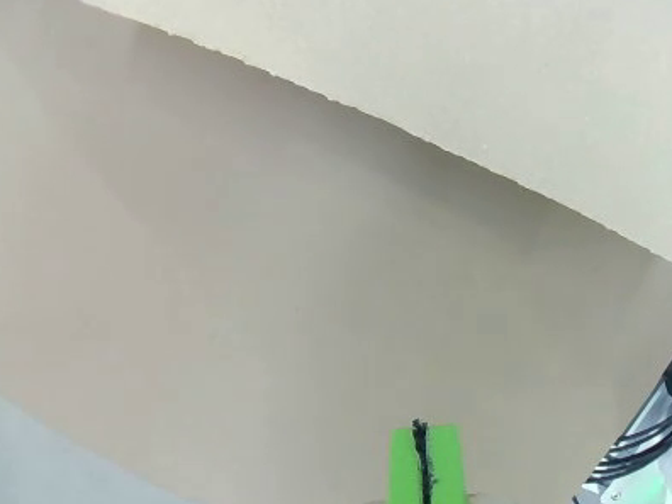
I'd like the distance from the camera to the surface at 9,119. ~39.6 centimetres
How far is the surface at 16,362 from where the picture was taken? ~45.8 centimetres
does the surface at 34,457 exceed 400 centimetres in distance from the camera nope
